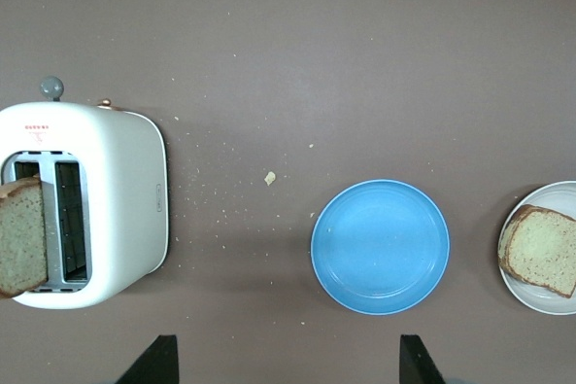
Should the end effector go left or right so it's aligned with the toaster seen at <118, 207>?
Left
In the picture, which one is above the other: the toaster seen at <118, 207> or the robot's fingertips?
The toaster seen at <118, 207>
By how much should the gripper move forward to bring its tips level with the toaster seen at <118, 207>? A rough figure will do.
244 millimeters
